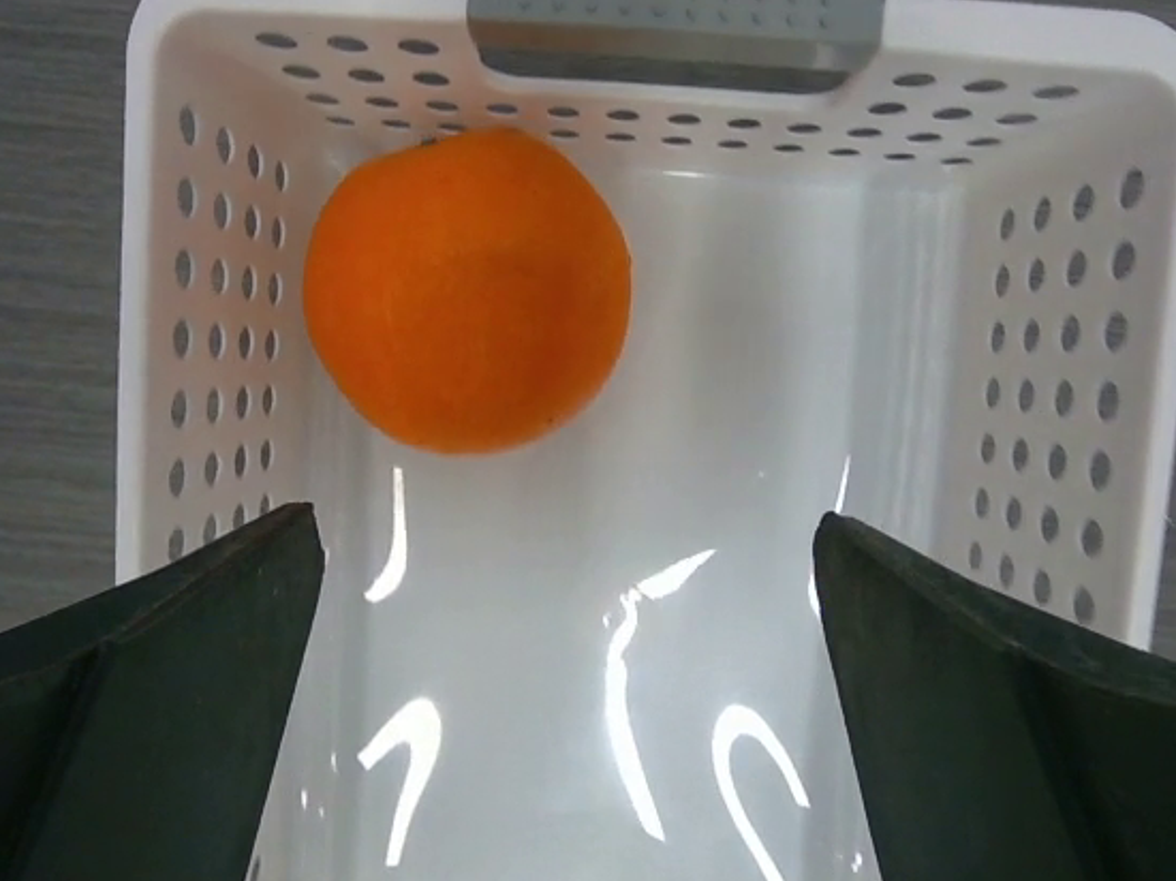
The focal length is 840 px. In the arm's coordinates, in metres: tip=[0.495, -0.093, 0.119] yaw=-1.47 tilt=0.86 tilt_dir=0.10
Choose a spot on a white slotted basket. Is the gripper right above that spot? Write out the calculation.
White slotted basket: pixel (916, 276)
Going straight down, the gripper lands at: (567, 482)
Offset right in the image ≈ 0.099 m
Offset up in the image ≈ 0.059 m
Image right, in the arm's axes = (cos(yaw), sin(yaw)) = (cos(-1.47), sin(-1.47)) = (0.101, -0.995)
Image up, in the arm's axes = (-sin(yaw), cos(yaw)) = (0.995, 0.101)
Move = offset right × image right + offset up × image up = 0.099 × (0.101, -0.995) + 0.059 × (0.995, 0.101) = (0.069, -0.093) m
Target = tip + move = (0.495, -0.093) + (0.069, -0.093) = (0.564, -0.186) m
Distance to move = √(0.069² + (-0.093)²) = 0.116 m
Lined up (within 0.02 m)? 0.116 ≥ 0.02, so no
